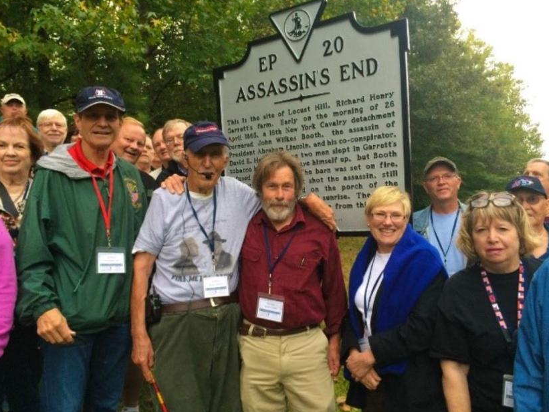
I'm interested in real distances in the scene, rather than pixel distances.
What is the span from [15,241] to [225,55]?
8657 millimetres

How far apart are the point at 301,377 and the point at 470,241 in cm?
127

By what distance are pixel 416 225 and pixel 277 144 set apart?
153 centimetres

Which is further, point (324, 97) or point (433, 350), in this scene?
point (324, 97)

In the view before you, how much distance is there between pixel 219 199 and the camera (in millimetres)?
3294

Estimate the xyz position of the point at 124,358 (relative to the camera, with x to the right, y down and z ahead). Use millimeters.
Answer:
(-950, 965, 3309)

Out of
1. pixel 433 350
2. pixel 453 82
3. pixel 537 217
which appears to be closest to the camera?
pixel 433 350

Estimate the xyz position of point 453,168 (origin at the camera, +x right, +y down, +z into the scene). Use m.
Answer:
(1.61, -0.33, 4.71)

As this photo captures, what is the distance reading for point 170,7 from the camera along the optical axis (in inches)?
399

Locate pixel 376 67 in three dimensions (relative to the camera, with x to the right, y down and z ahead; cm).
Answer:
(74, -100, 379)

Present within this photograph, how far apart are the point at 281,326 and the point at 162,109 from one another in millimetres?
10585

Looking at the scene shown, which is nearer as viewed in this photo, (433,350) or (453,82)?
(433,350)

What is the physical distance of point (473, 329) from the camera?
265 centimetres

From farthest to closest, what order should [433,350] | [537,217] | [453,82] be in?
[453,82] > [537,217] > [433,350]

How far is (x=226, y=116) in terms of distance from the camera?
4.78 metres

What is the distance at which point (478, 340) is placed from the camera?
265 centimetres

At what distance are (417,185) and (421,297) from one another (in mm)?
21673

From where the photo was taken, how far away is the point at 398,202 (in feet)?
10.4

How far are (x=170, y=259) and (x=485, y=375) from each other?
185 centimetres

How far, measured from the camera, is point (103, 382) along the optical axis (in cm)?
327

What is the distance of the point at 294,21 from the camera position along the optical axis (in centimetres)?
428

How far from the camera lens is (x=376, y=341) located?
3.02 metres
